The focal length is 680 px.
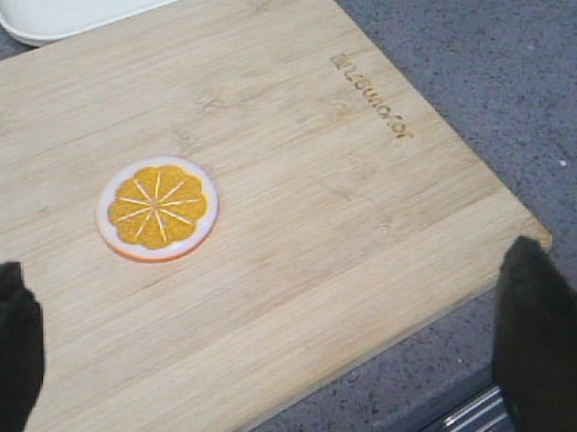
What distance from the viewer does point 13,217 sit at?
32.1cm

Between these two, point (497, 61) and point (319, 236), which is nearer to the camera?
point (319, 236)

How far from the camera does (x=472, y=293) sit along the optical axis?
1.024ft

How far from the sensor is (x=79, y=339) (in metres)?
0.29

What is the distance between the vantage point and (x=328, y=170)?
0.34m

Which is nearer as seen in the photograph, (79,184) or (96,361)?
(96,361)

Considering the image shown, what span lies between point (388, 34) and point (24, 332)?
359 millimetres

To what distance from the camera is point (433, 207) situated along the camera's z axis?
1.092 ft

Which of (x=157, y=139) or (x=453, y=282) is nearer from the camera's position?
(x=453, y=282)

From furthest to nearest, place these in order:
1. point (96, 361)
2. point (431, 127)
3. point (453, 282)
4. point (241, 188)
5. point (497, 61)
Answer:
1. point (497, 61)
2. point (431, 127)
3. point (241, 188)
4. point (453, 282)
5. point (96, 361)

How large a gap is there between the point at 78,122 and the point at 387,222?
167 mm

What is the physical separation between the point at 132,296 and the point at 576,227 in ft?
0.72

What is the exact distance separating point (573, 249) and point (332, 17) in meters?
0.19

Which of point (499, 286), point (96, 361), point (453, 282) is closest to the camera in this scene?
point (499, 286)

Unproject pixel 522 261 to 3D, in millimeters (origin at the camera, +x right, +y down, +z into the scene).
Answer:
(34, 7, 101)

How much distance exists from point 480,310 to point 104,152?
0.650 feet

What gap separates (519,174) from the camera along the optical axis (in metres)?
0.36

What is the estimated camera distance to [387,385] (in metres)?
0.30

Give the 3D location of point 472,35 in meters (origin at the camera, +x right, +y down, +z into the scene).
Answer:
(0.114, -0.112, 0.418)

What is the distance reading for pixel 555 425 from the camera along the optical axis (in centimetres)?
9.0

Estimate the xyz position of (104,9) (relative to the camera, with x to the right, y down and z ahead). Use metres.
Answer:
(-0.114, -0.129, 0.418)

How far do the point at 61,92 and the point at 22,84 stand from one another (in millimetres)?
22

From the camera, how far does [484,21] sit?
426 millimetres
